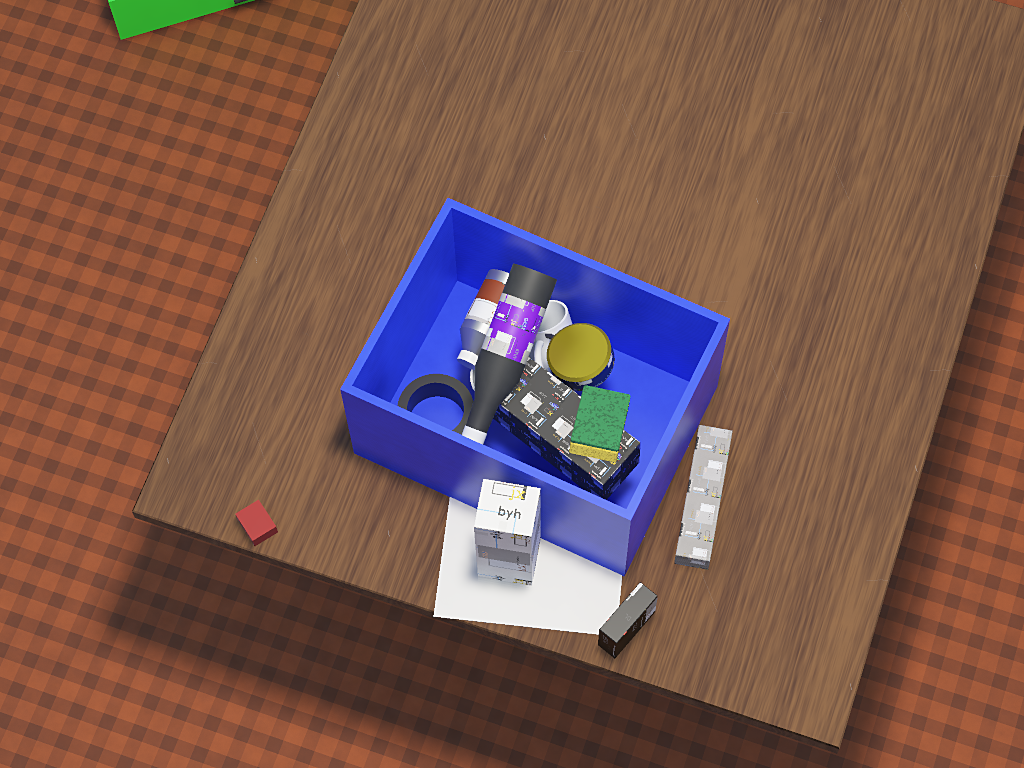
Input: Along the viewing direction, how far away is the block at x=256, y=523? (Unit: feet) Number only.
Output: 9.4
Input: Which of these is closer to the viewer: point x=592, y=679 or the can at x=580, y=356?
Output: can at x=580, y=356
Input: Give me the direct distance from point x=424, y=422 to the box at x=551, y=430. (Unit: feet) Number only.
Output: 0.6
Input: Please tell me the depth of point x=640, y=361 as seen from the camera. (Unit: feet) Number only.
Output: 9.8
